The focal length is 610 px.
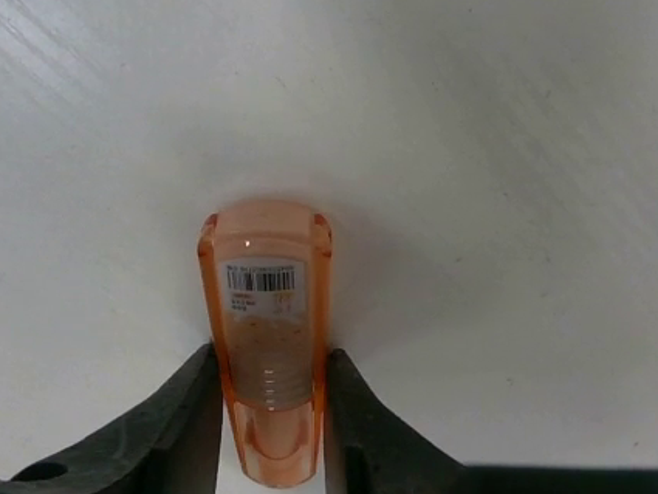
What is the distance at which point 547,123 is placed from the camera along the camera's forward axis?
0.12 metres

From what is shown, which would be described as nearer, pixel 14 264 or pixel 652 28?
pixel 652 28

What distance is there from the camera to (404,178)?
0.399ft

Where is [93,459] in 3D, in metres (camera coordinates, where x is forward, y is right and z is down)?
(0.077, -0.031, 0.028)

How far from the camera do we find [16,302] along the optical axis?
13.8cm

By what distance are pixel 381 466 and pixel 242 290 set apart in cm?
5.3

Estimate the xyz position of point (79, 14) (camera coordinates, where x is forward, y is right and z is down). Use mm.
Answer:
(103, -43, -40)

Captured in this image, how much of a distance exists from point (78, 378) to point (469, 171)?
0.11 metres

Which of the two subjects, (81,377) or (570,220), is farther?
(81,377)

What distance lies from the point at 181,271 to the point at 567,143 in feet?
0.27

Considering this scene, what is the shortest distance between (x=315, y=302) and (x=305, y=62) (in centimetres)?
4.7

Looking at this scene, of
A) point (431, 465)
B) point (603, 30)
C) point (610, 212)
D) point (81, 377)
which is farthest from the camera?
point (81, 377)

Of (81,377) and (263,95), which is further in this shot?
(81,377)

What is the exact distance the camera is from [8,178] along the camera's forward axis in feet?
0.39

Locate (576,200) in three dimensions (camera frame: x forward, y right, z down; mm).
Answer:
(125, 50, -9)

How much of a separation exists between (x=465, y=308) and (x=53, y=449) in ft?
0.40

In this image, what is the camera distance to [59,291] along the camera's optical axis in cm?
13.6

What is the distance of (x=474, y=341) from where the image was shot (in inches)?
5.75

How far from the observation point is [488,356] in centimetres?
14.9

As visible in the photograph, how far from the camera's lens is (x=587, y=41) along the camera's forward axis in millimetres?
108

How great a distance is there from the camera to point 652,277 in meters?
0.14

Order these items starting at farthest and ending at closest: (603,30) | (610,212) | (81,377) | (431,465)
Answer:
(81,377) → (610,212) → (603,30) → (431,465)

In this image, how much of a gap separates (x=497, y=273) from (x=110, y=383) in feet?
0.33
